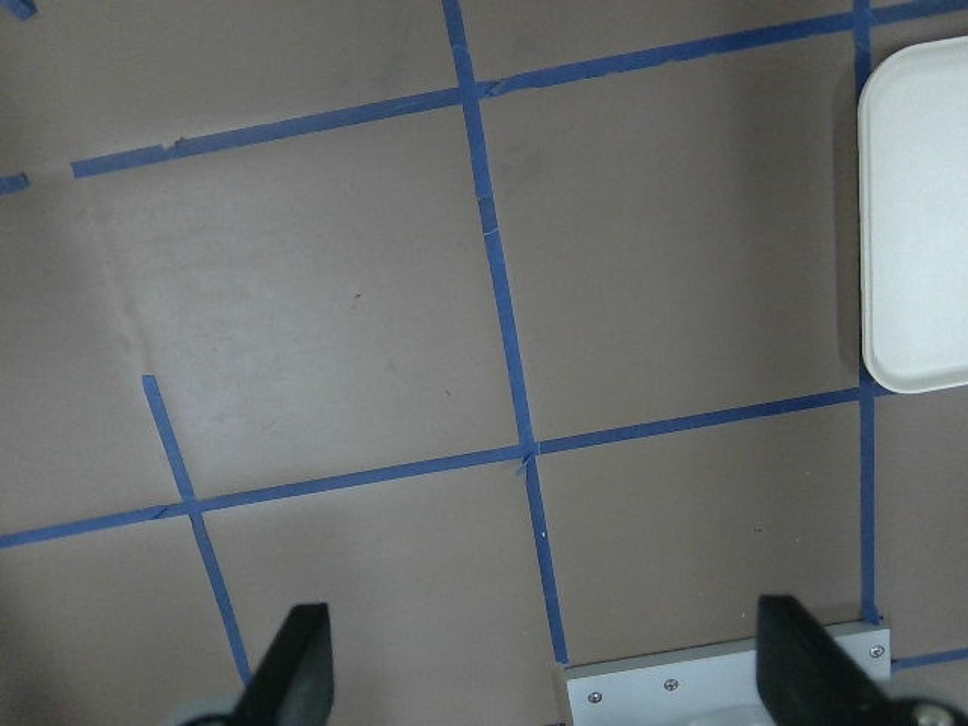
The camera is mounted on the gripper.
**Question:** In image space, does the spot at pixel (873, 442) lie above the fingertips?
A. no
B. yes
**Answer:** B

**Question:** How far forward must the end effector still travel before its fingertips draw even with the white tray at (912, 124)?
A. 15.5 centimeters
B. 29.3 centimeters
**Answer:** B

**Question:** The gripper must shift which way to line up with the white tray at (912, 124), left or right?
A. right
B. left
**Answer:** A

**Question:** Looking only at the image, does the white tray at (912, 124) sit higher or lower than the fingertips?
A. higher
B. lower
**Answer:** A

